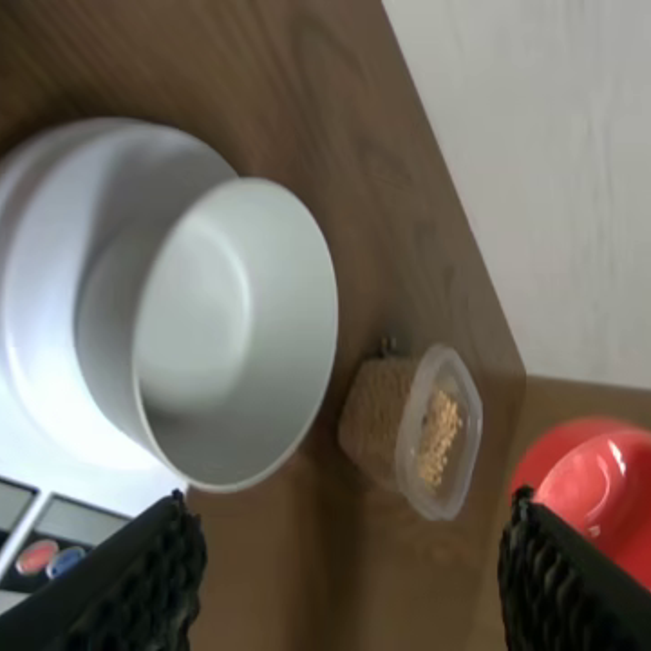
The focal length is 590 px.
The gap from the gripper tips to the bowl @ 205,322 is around 18.9cm.
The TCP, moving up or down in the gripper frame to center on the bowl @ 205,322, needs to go 4.4cm down.
